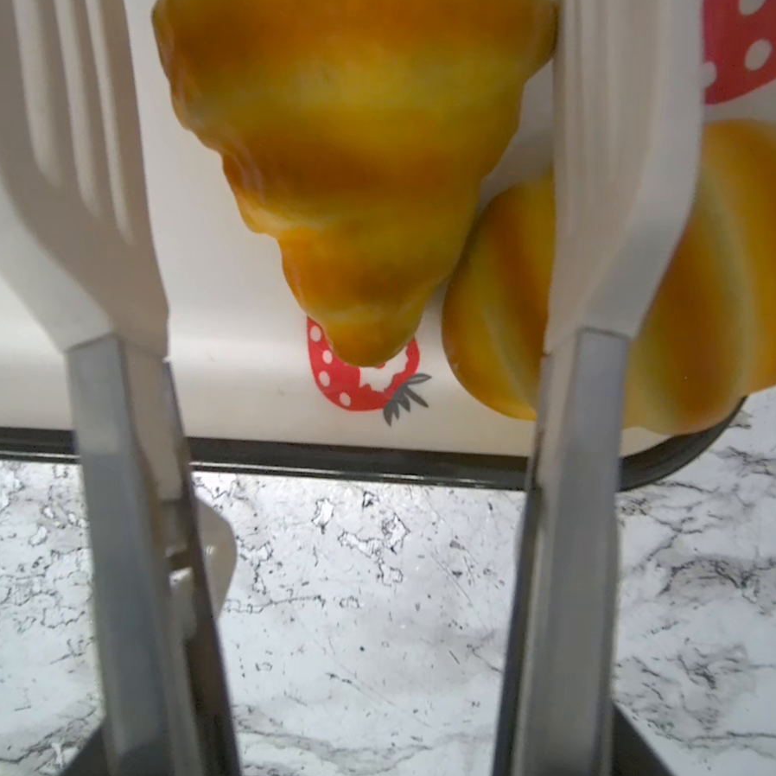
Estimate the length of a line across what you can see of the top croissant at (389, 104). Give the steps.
Actual span ≈ 7.0 cm
Endpoints: (174, 104), (519, 104)
Apparent span = 519 − 174 = 345 px
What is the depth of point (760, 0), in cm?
14.2
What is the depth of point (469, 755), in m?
0.205
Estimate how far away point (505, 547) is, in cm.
18.5
